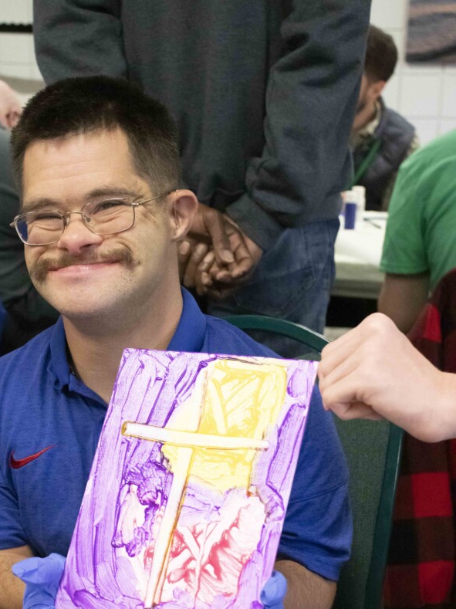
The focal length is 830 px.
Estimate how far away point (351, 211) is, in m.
3.135
